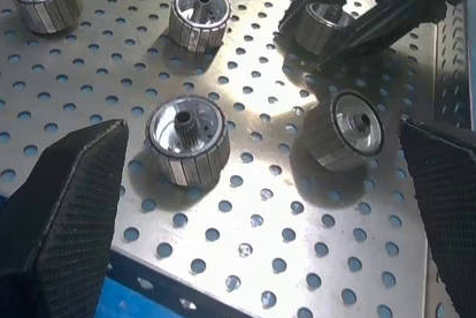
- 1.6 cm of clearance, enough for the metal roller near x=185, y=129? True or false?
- False
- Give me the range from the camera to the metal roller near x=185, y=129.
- About 19.2 cm
